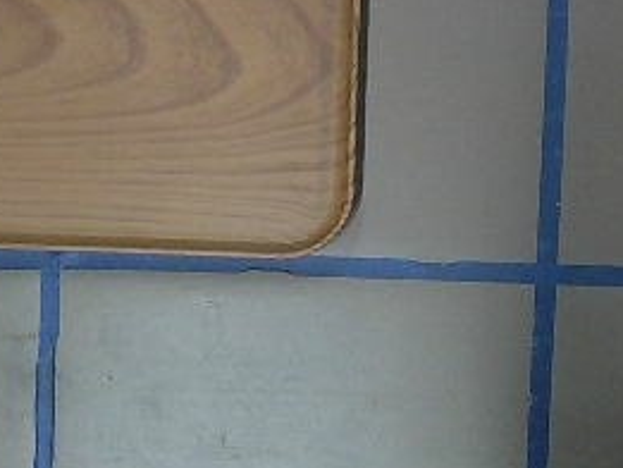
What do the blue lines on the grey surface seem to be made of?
Blue adhesive tape
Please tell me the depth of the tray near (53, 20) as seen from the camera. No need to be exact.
54 cm
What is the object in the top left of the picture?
It looks like a wood-grain tray with a raised rim.
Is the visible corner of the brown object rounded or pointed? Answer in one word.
Rounded
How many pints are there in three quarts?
Six pints
